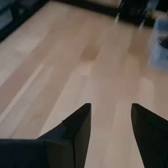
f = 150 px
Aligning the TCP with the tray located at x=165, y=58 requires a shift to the right.
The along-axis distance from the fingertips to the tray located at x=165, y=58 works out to 35.5 centimeters.
